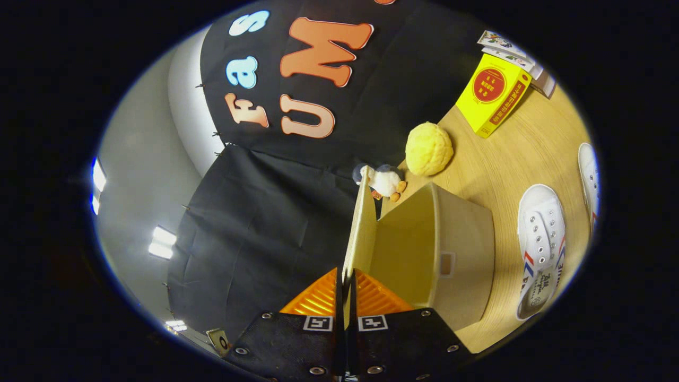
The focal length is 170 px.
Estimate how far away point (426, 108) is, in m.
0.550
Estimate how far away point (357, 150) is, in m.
0.925
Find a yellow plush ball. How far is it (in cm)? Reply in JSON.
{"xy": [427, 145], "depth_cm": 40.3}
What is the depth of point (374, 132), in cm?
76.5
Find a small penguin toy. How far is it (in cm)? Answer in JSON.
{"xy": [388, 186], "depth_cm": 66.6}
